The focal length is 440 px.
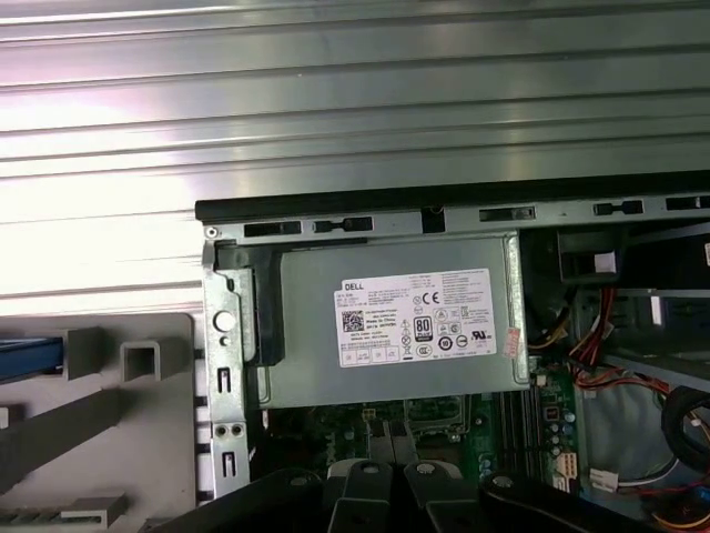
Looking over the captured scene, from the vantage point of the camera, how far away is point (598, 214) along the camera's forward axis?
0.211 m

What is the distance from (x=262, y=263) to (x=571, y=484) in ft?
1.013

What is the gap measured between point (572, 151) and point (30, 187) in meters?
0.475

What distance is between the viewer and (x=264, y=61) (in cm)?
38.3

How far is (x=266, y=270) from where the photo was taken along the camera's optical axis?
0.677 feet

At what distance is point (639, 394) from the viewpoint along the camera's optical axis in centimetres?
37.1

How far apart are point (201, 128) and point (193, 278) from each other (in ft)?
0.428

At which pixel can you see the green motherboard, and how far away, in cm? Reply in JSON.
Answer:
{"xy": [443, 421], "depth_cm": 35.0}

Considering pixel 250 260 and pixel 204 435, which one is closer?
pixel 250 260

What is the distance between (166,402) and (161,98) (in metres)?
0.262

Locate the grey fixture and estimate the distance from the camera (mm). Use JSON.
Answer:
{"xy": [121, 411], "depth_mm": 363}

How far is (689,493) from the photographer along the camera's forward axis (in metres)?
0.359

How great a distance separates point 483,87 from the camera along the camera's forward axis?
0.386m

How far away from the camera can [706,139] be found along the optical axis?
38.8 cm

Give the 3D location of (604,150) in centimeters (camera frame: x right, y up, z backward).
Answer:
(22.1, 10.8, -38.5)

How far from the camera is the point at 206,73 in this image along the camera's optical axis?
38.2cm

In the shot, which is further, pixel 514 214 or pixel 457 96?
pixel 457 96

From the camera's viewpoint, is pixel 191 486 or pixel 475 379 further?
pixel 191 486

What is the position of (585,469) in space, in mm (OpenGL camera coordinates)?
(192, -164, -361)
